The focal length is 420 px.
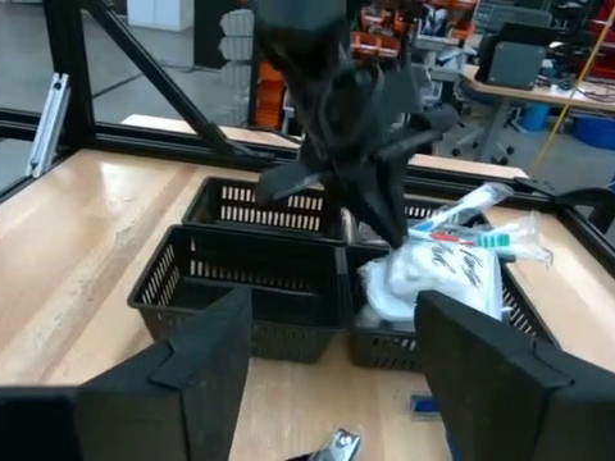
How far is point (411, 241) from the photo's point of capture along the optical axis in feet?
1.154

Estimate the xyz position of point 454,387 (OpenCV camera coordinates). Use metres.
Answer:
(0.030, 0.032, 0.084)

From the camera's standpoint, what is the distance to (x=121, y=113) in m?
3.029

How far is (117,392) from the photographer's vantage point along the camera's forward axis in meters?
0.040

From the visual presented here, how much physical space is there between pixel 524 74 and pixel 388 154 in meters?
2.028

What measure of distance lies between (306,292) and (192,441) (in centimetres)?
33.9

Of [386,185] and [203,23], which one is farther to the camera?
[203,23]

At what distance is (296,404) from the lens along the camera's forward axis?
294mm

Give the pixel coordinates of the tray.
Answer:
(238, 288)

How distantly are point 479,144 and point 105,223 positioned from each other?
252.1 cm

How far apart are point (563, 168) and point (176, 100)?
3.429m

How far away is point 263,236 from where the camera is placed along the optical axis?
1.246ft

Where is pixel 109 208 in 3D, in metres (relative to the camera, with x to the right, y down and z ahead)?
(-0.237, -0.027, 0.482)

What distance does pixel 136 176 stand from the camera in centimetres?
56.0

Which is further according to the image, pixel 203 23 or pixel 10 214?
pixel 203 23

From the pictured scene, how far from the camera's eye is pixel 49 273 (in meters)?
0.371

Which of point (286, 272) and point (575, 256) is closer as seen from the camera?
point (286, 272)

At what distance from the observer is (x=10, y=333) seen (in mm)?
307
